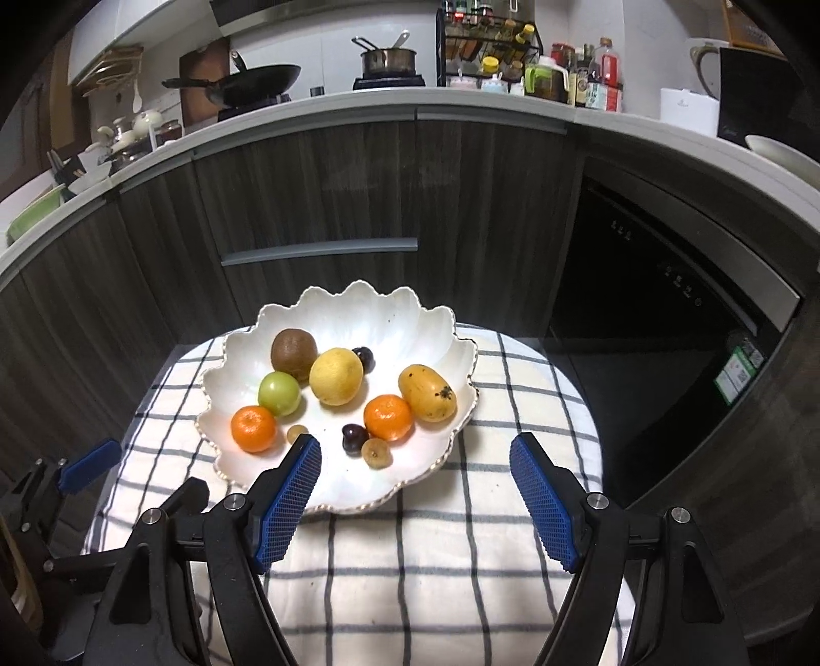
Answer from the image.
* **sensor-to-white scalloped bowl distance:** 0.382 m
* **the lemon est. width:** 0.057 m
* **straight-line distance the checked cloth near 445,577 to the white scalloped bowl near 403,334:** 0.271 m
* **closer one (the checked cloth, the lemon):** the checked cloth
